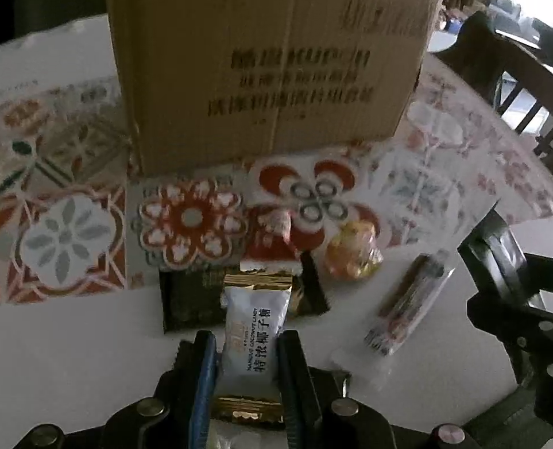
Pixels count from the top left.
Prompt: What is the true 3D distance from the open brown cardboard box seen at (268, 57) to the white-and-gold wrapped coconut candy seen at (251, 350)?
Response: Straight line: 174 mm.

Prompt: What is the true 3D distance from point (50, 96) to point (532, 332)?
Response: Straight line: 462 mm.

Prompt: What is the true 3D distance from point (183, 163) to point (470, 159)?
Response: Straight line: 275 mm.

